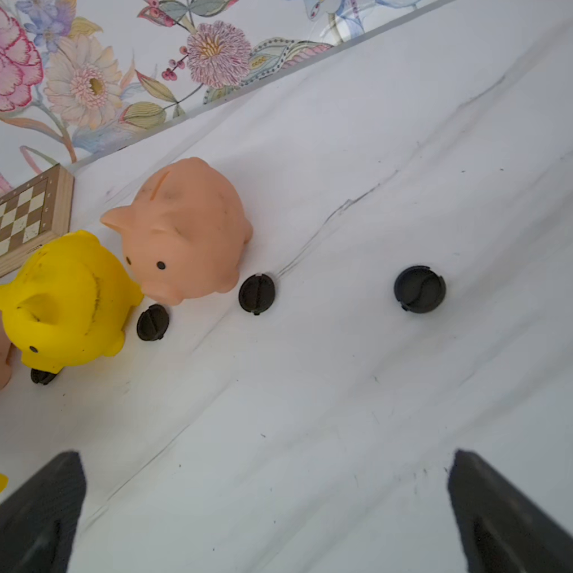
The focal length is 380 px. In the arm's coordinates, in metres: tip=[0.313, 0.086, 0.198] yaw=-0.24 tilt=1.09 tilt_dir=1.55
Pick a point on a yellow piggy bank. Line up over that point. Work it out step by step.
Yellow piggy bank: pixel (70, 297)
Where the gripper would land: (379, 510)
Error right in the picture ≈ -0.219 m
Error up in the picture ≈ 0.141 m
Picture right, in the arm's axes = (cos(yaw), sin(yaw)) = (cos(-0.24), sin(-0.24)) = (0.971, -0.238)
Picture up, in the arm's axes = (-sin(yaw), cos(yaw)) = (0.238, 0.971)
Move = error right · picture right + error up · picture up = -0.219 · (0.971, -0.238) + 0.141 · (0.238, 0.971) = (-0.179, 0.189) m
New position = tip + move = (0.313, 0.086) + (-0.179, 0.189) = (0.134, 0.275) m
Length of the move = √((-0.179)² + 0.189²) = 0.260 m
Already lined up (within 0.02 m)? 0.260 ≥ 0.02, so no
